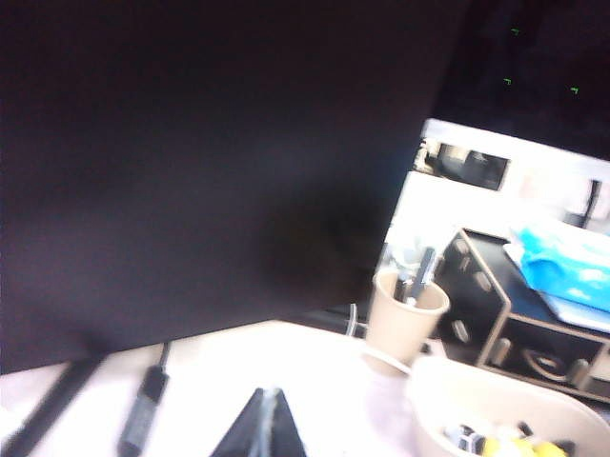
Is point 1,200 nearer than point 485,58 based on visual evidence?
Yes

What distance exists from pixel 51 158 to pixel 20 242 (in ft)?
0.188

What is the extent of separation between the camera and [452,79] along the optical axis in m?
0.380

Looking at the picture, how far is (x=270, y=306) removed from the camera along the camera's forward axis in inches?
15.95

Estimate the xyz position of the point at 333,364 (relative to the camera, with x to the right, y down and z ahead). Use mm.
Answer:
(21, 140, 451)

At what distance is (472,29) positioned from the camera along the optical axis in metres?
0.360

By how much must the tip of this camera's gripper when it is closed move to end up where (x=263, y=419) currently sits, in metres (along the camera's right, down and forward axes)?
(-0.001, 0.002, -0.005)

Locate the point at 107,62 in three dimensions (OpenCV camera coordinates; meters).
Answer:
(-0.112, -0.091, 0.236)

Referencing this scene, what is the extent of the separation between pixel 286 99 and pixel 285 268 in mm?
154

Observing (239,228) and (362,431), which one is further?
(362,431)

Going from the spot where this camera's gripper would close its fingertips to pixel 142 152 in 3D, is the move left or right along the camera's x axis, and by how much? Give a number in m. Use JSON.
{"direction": "left", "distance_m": 0.097}

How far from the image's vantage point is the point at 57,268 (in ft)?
0.925

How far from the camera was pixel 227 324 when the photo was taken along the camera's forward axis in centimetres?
39.0

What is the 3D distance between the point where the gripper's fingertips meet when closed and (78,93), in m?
0.217

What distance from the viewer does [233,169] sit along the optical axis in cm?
31.0

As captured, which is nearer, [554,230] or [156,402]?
[156,402]

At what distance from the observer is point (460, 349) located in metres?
0.465

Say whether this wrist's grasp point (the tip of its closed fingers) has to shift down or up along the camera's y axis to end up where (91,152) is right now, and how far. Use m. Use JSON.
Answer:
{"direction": "up", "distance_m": 0.083}

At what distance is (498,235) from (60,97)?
53.9cm

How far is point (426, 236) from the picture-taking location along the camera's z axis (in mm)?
613

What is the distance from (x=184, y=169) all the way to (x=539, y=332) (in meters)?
0.351

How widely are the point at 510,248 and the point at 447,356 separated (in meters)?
0.157

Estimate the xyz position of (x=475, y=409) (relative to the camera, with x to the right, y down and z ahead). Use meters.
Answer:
(0.156, 0.174, 0.418)

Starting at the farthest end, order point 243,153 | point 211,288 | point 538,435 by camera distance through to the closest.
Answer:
point 538,435 > point 211,288 > point 243,153

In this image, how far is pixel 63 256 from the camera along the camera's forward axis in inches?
11.00

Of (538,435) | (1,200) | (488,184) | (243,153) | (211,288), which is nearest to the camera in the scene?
(1,200)

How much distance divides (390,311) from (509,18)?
0.276 metres
